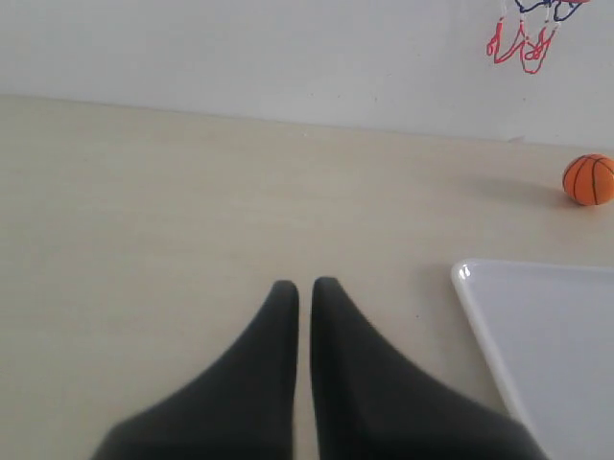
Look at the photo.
> What is the distance between the ball located at (587,178) and the spot at (280,369), measured point to point?
About 56.5 centimeters.
> Depth to the spot at (303,374), please.
About 33.0 centimeters.
> Camera-to-spot at (478,333) range?
About 36.7 centimeters.
> Depth to the ball located at (587,178), please.
About 53.5 centimeters.
> How far away does the spot at (151,333) sit from the point where this was shot?
About 34.3 centimeters.
> Distance, the spot at (478,330) to the spot at (471,193)?
About 23.6 centimeters.
> Is the spot at (471,193) more distant from the camera than 30 centimeters? Yes or no?
Yes.
> Please report the distance between the lens and the spot at (280,369).
About 7.4 centimeters.
